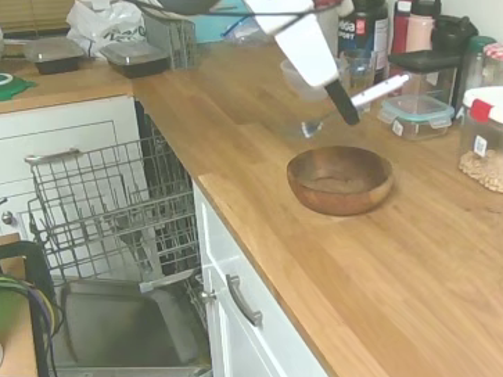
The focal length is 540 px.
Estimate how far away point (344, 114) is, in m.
0.742
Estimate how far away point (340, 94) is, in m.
0.721
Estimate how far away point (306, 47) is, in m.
0.602
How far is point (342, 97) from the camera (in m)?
0.725
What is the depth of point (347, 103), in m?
0.732
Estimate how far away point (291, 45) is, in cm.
60.1
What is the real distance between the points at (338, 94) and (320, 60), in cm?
11.8
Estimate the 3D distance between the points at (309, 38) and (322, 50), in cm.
2.0
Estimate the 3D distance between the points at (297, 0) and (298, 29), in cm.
3.0
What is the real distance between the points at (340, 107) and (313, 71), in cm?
12.9
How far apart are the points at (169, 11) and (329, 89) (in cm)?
22.9
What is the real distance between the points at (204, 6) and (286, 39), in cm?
9.6
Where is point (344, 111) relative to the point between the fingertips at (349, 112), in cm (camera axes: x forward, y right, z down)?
-1.2, -0.9, 0.0
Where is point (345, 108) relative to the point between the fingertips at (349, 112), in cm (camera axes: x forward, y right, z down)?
-1.5, -0.7, -0.4
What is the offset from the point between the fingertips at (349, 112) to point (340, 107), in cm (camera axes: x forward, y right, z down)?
-1.8, -1.5, -0.5
